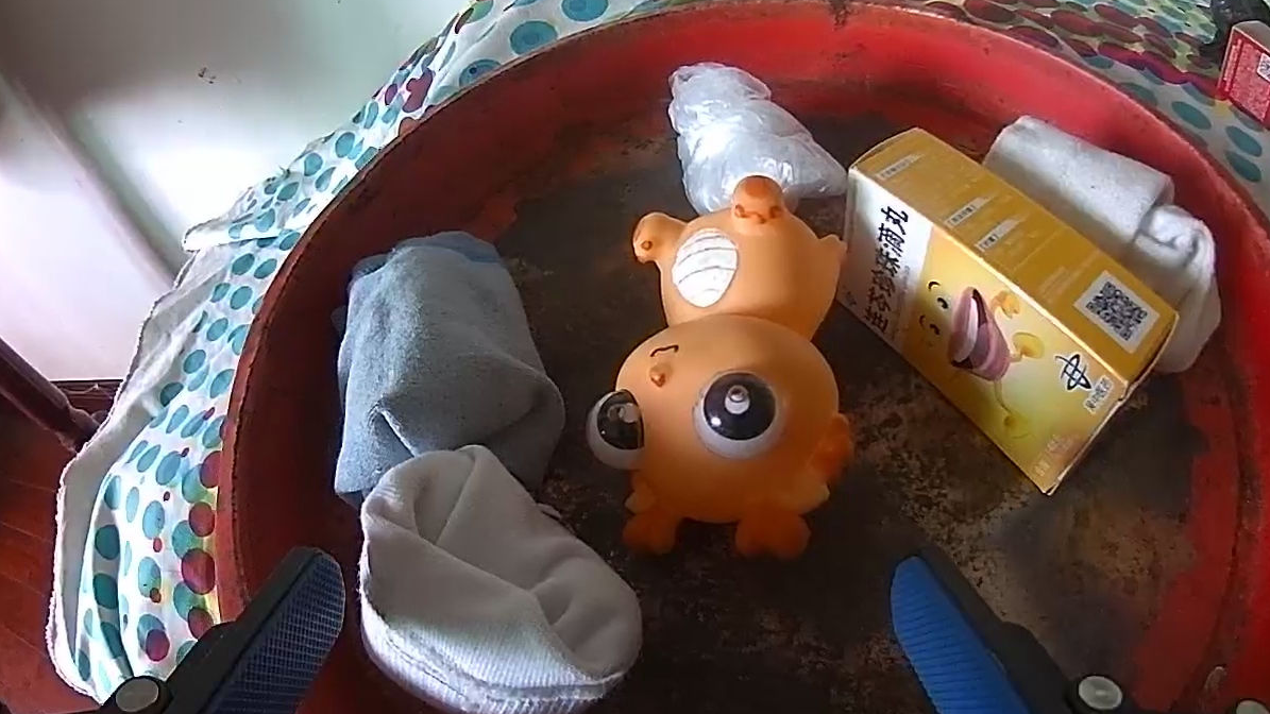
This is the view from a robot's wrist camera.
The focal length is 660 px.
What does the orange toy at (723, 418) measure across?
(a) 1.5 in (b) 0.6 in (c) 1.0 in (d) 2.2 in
(d)
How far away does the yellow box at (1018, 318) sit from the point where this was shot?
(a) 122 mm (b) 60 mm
(a)
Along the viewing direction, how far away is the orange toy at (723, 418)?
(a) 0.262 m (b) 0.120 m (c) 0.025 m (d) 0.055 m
(b)
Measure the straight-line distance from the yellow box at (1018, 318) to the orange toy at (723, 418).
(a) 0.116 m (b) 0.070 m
(b)
